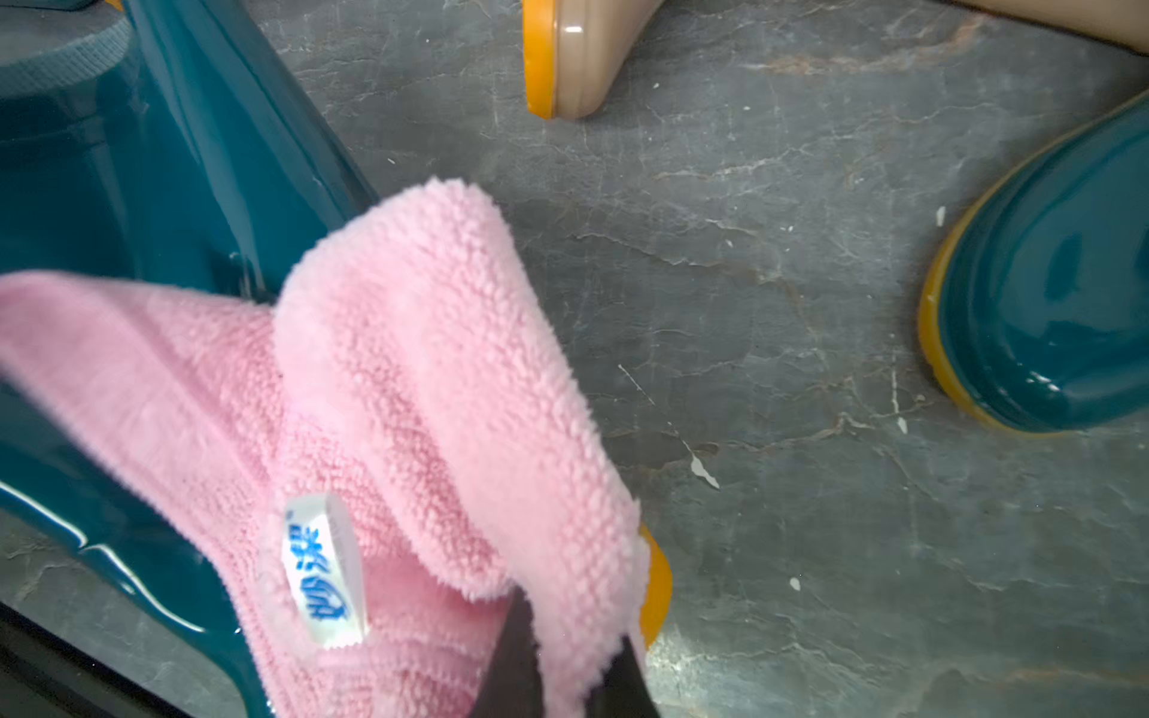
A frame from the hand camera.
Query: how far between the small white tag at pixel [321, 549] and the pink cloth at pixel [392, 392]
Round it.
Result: 3 cm.
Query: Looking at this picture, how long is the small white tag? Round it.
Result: 3 cm.
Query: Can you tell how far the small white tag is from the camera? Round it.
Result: 8 cm.
